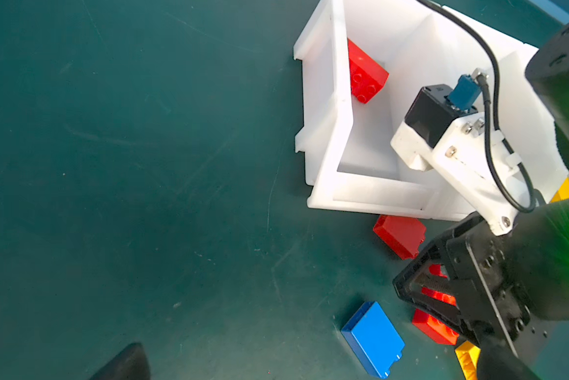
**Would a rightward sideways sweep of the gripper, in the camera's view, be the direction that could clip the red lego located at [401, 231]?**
yes

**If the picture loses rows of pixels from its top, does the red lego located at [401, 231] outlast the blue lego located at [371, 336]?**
no

